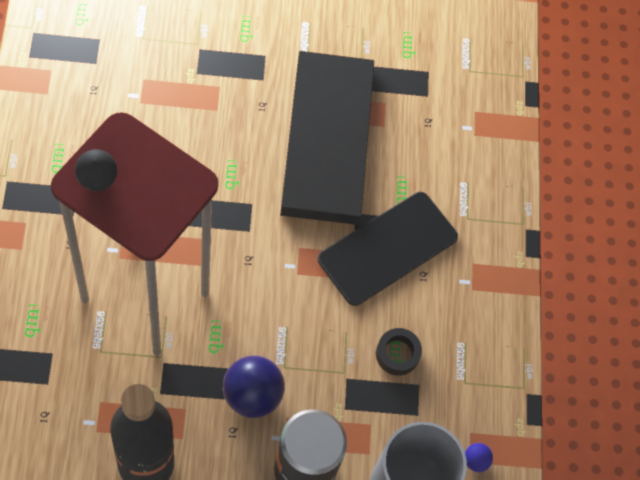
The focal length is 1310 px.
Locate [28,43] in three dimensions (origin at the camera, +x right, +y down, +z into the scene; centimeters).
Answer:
(-35.2, -23.8, 158.4)

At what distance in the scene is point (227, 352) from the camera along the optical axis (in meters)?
1.45

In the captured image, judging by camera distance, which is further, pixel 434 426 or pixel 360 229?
pixel 360 229

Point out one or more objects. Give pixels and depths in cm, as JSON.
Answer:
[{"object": "phone", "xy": [387, 248], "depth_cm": 150.8}]

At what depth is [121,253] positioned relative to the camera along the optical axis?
1485 millimetres

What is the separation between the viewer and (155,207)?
47.15 inches

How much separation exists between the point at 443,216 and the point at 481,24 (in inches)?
11.01

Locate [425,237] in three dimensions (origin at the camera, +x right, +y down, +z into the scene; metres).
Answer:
(0.122, -0.003, 1.518)

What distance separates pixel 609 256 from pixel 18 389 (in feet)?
4.28

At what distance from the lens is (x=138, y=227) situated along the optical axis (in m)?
1.19

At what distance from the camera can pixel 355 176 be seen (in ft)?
5.00

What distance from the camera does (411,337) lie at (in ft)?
4.77

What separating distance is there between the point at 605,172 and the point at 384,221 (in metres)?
1.05

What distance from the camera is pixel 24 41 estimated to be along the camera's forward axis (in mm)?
1585

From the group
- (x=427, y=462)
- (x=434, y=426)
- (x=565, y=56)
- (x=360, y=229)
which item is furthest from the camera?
(x=565, y=56)

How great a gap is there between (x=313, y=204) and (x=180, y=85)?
0.753 ft

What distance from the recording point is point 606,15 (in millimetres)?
2602

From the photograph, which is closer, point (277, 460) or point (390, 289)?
point (277, 460)
